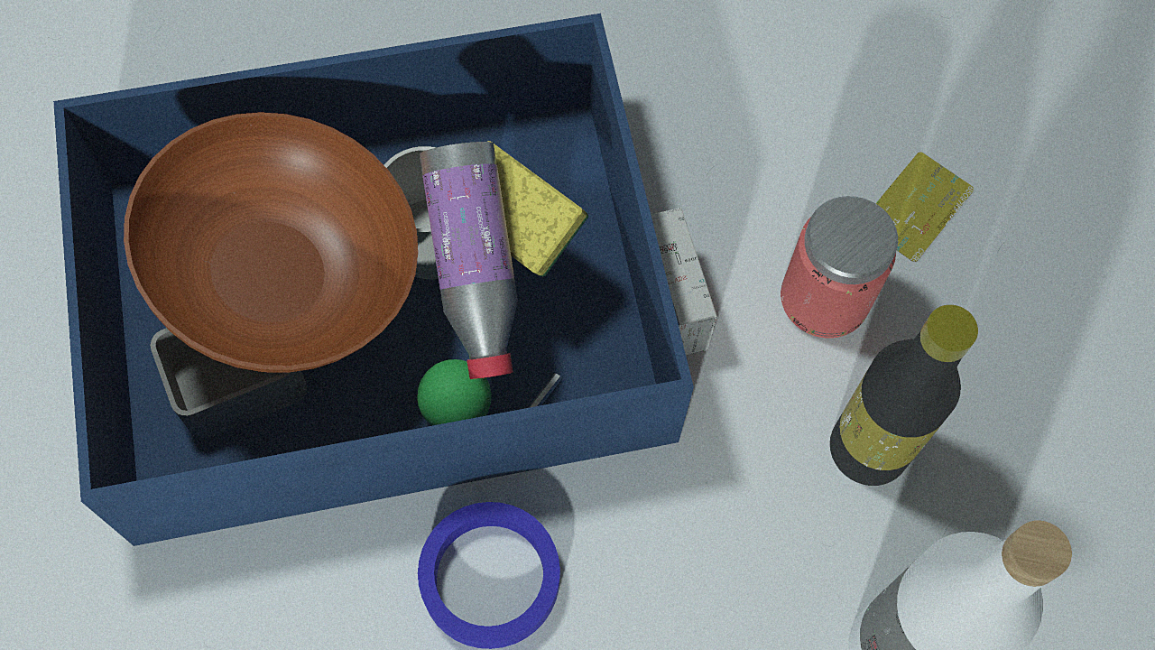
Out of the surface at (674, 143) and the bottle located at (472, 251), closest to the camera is the bottle located at (472, 251).
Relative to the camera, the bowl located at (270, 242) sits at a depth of 99.7 centimeters.
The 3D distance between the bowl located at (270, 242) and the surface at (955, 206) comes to 53.4 centimeters.
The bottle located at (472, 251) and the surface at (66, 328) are 34.8 centimeters apart.
